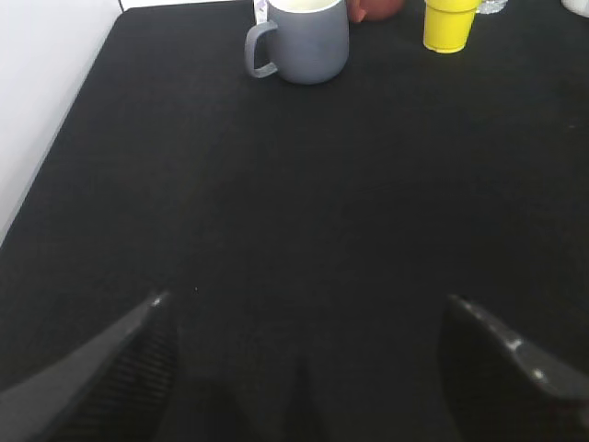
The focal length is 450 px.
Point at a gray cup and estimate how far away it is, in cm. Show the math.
Pixel: (307, 29)
Opposite edges: (245, 42), (348, 42)
Span in the image = 348 - 245 = 103 px
True span ≈ 10.8 cm
Depth = focal length · true span / span in the image = 450 · 10.8 / 103 = 47.2 cm
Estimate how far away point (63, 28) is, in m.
0.522
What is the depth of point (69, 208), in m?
0.389
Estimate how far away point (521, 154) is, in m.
0.398
